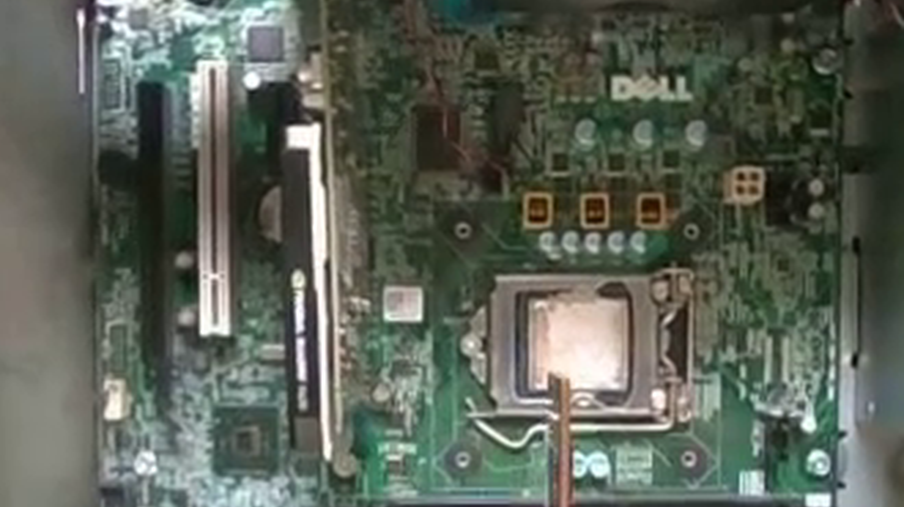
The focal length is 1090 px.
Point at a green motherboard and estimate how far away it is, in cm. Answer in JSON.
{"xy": [584, 195], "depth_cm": 35.0}
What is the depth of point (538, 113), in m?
0.356
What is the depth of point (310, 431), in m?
0.293
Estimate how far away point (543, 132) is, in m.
0.356
